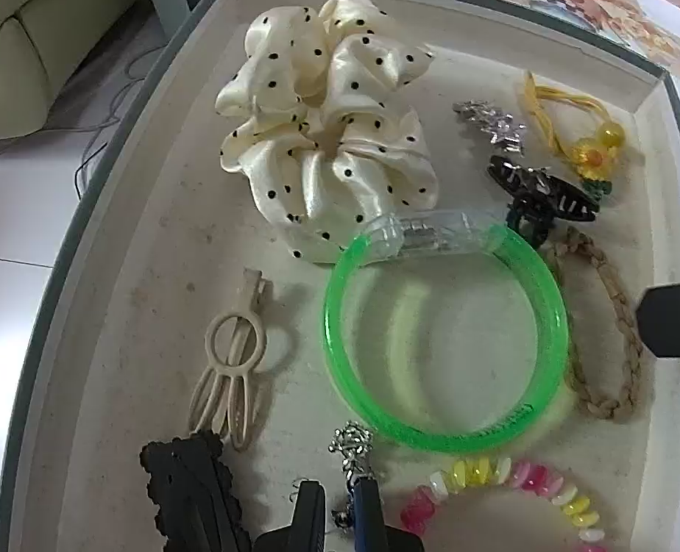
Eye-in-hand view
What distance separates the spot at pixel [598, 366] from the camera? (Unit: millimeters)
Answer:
Roughly 139 mm
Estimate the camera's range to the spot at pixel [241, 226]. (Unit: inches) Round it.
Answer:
Roughly 6 in
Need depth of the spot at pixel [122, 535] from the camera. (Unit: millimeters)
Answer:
Roughly 119 mm
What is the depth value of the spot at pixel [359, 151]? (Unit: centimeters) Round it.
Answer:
Roughly 14 cm
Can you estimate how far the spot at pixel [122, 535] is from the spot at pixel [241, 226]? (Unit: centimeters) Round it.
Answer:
Roughly 11 cm
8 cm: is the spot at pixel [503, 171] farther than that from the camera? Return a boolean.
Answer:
True
